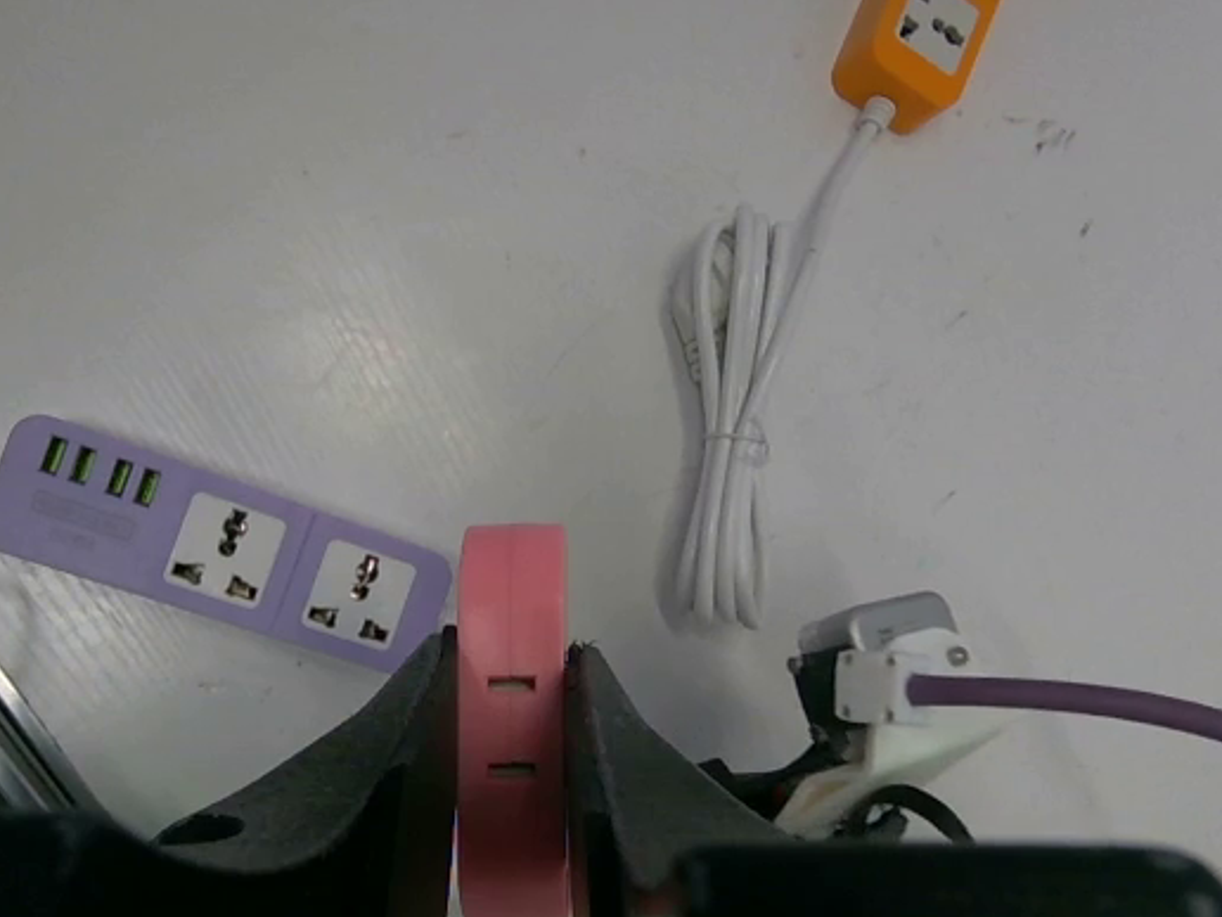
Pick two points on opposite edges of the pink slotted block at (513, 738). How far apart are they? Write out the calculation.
True size: about 1.1 cm
Opposite edges: (459, 740), (563, 738)
Size in the image = sqrt((563 - 459)^2 + (740 - 738)^2) = 104 px
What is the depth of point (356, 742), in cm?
10.0
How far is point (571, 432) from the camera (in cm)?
39.2
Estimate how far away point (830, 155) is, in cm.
42.0
